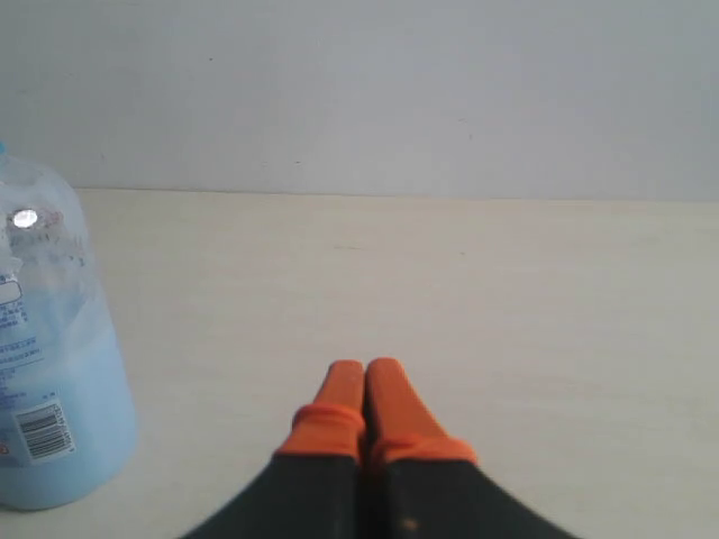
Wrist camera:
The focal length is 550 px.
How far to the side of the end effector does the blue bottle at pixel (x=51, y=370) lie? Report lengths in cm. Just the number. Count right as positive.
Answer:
-15.2
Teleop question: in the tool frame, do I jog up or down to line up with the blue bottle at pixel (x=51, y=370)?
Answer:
down
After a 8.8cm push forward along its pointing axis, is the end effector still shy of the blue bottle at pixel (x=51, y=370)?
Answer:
yes
